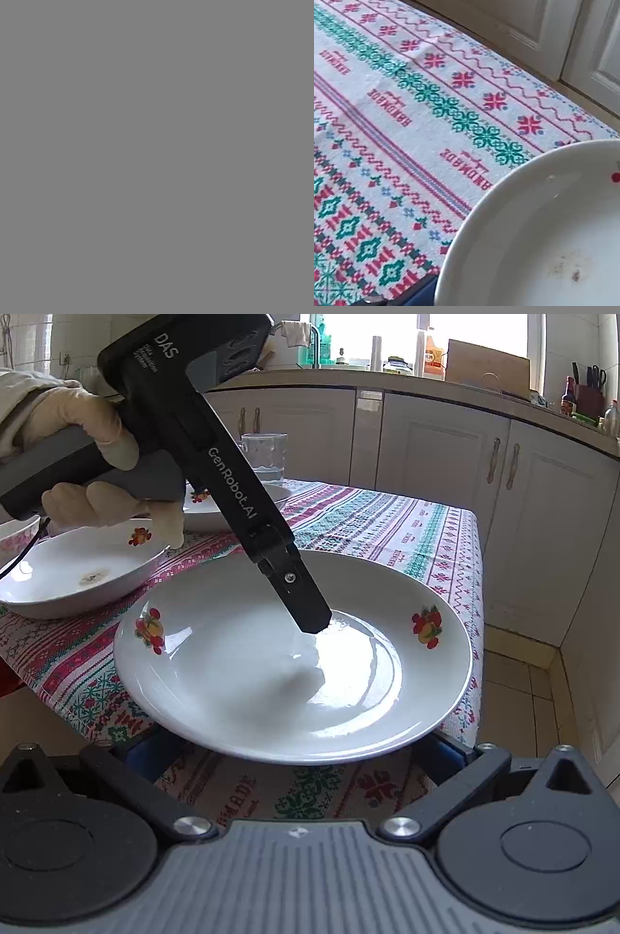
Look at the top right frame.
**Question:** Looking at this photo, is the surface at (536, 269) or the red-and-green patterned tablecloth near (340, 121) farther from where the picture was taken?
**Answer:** red-and-green patterned tablecloth near (340, 121)

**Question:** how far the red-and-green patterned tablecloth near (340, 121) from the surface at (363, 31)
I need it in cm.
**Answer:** 9.4

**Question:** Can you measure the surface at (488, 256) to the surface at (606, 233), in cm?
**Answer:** 6.1

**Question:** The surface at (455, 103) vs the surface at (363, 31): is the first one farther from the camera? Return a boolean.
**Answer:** False

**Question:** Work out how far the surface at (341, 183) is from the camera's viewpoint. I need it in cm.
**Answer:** 19.9

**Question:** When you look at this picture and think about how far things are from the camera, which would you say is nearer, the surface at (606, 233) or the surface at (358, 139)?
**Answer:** surface at (606, 233)

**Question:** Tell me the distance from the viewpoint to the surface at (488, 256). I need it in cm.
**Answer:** 14.4

